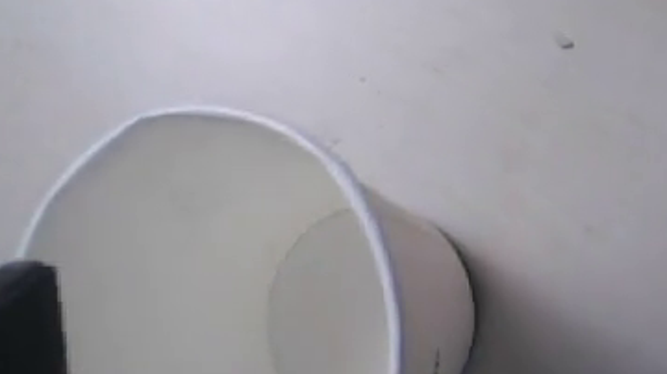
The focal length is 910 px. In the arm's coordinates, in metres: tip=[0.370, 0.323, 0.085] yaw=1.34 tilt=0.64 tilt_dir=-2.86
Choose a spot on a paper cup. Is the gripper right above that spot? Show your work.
Paper cup: at (267, 323)
Where the gripper would land: (571, 302)
Error right in the picture ≈ -0.078 m
Error up in the picture ≈ -0.008 m
Picture right, in the arm's axes = (cos(yaw), sin(yaw)) = (cos(1.34), sin(1.34)) = (0.229, 0.973)
Picture up, in the arm's axes = (-sin(yaw), cos(yaw)) = (-0.973, 0.229)
Move = error right * picture right + error up * picture up = -0.078 * (0.229, 0.973) + (-0.008) * (-0.973, 0.229) = (-0.010, -0.078) m
Goal = tip + move = (0.370, 0.323) + (-0.010, -0.078) = (0.360, 0.245) m
Distance to move = sqrt((-0.010)^2 + (-0.078)^2) = 0.079 m
Lined up (within 0.02 m)? 0.079 >= 0.02, so no
